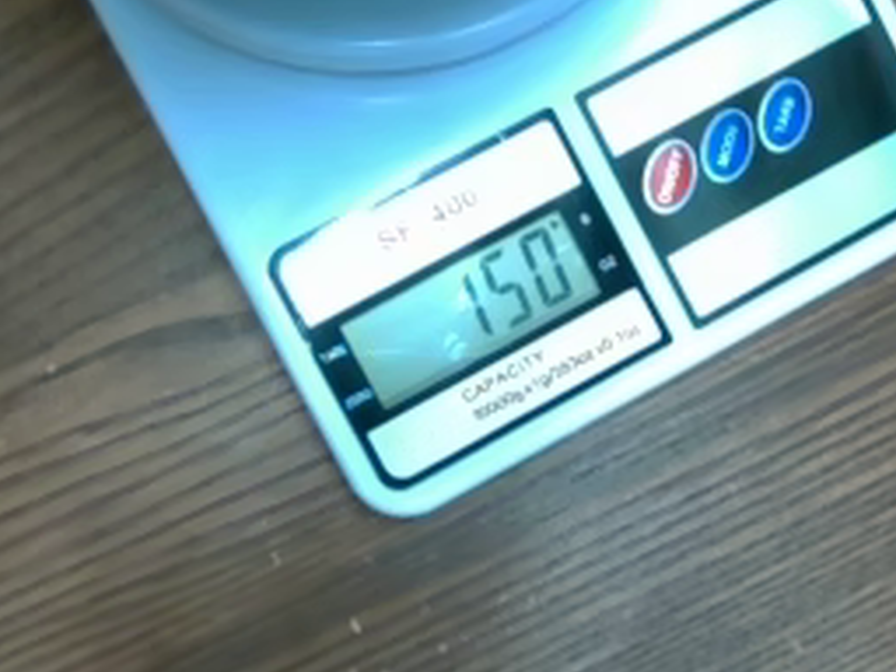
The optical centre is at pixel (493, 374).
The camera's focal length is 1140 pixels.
In the camera's frame, with x right, y down, z forward, what is the (x, y, z) position of the display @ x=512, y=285 in mm?
(5, -19, 238)

